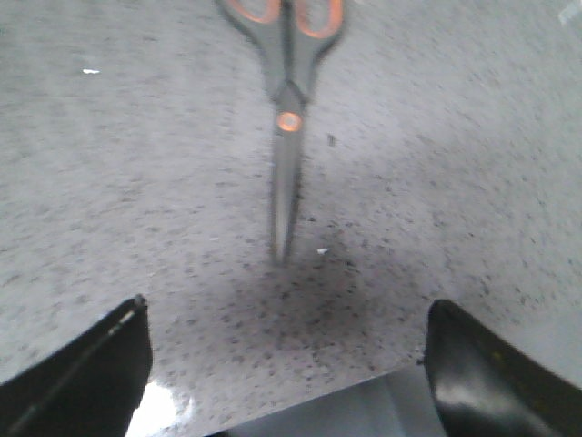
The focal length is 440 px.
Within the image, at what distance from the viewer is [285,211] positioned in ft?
0.783

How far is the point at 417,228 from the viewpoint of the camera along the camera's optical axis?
25.4 centimetres

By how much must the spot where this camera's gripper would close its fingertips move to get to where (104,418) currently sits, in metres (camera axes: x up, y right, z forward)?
(-0.011, -0.039, -0.026)

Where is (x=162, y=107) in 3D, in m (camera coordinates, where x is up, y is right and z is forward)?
(0.056, -0.073, 0.247)

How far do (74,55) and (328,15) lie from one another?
149mm

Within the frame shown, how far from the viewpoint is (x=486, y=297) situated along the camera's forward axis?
0.250 meters

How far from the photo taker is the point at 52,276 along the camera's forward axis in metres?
0.218

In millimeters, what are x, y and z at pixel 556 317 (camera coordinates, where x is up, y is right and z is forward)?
(-61, 148, 254)

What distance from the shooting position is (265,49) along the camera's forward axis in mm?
255

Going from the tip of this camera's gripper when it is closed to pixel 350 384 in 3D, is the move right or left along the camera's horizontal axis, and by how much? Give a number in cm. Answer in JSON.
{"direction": "right", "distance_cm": 2.8}

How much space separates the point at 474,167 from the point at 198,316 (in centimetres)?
18.0

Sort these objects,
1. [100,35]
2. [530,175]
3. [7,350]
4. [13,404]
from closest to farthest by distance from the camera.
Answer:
[13,404]
[7,350]
[100,35]
[530,175]

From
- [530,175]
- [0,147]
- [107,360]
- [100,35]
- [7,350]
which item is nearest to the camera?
[107,360]

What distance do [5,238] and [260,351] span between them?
0.449 feet

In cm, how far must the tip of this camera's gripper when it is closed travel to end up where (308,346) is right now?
11.9

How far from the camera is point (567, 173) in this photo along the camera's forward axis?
0.279m

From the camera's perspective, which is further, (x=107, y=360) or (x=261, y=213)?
(x=261, y=213)

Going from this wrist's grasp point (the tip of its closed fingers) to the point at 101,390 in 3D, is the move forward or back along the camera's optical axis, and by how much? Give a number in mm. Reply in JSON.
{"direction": "back", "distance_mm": 27}

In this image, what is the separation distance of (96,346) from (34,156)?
0.178 meters

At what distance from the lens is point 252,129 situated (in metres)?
0.252

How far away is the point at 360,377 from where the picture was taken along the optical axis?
0.230m

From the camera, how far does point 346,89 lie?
26.8 cm

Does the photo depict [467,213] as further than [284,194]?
Yes

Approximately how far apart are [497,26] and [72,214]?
0.936ft

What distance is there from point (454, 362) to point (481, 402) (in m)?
0.012

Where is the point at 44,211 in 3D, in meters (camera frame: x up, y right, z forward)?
(-0.001, -0.125, 0.225)

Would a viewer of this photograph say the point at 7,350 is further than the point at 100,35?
No
